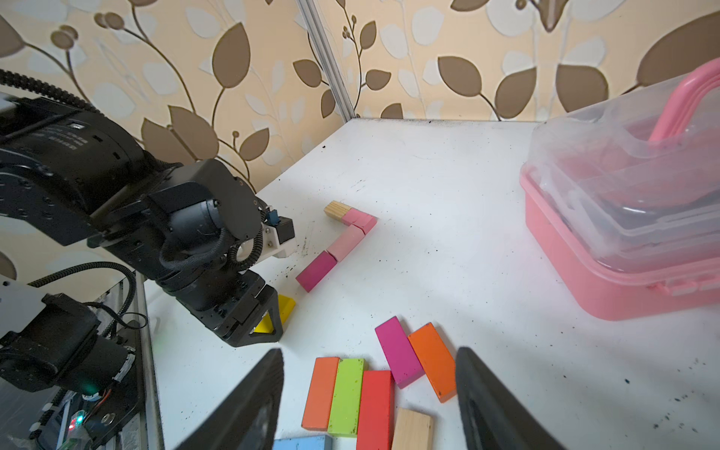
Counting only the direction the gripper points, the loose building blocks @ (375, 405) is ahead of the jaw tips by 76 millimeters.
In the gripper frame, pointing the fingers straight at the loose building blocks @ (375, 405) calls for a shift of 8 millimeters to the right and 161 millimeters down.
